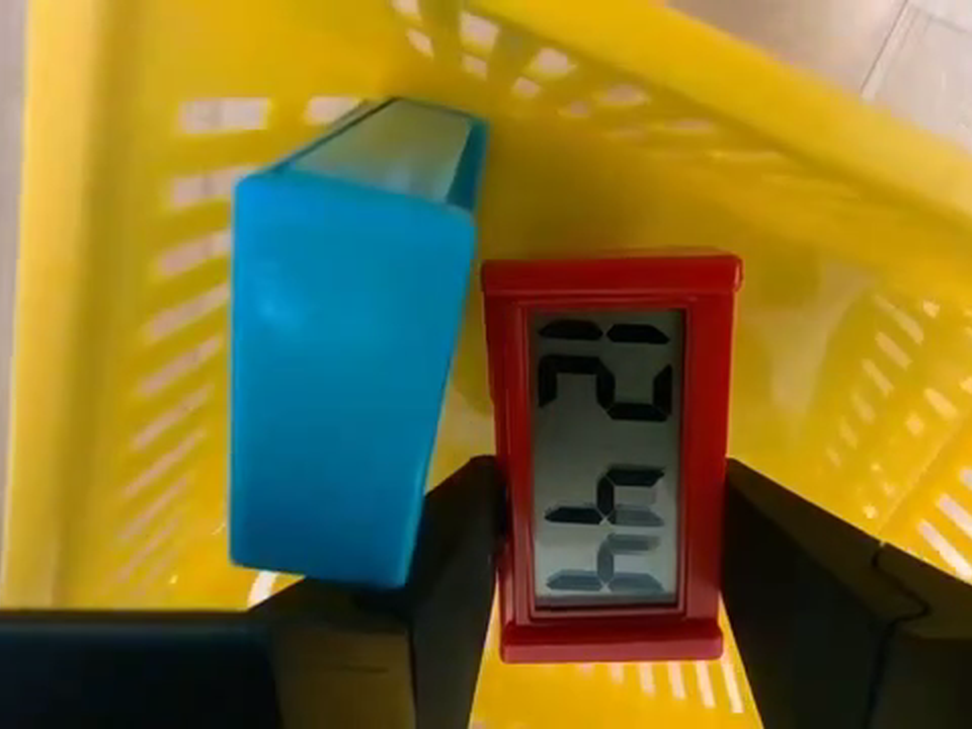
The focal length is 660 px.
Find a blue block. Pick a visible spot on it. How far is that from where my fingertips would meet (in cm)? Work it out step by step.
Where the fingertips would meet: at (601, 486), depth ≈ 11.0 cm
Blue block: at (337, 347), depth ≈ 5.5 cm
Ahead = object depth − fingertip depth = 5.5 − 11.0 = -5.5 cm
Right of the fingertips ≈ -2.7 cm
Down from the fingertips ≈ -2.1 cm
Total distance = √(ahead² + right² + down²) = √((-5.5)² + (-2.7)² + (-2.1)²) = 6.5 cm
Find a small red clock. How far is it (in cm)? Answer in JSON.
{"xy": [608, 438], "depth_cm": 9.3}
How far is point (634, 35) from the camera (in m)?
0.10
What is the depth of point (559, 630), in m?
0.10
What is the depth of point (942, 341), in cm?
12.8
